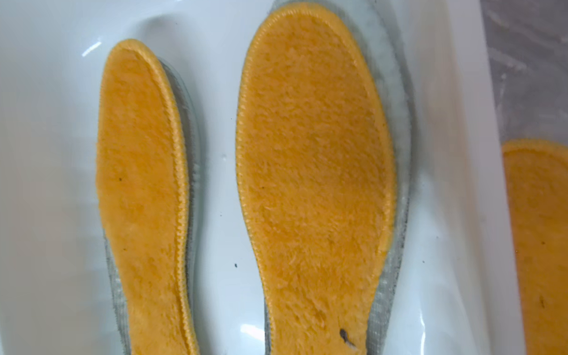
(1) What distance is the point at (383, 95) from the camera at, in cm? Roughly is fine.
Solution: Approx. 14 cm
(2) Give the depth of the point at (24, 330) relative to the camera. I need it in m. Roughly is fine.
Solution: Approx. 0.19 m
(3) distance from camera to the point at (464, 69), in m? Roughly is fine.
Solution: Approx. 0.08 m
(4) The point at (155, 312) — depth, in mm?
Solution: Approx. 191 mm
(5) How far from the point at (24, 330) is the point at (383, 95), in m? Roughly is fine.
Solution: Approx. 0.24 m
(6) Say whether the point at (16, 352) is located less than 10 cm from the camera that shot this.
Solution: No
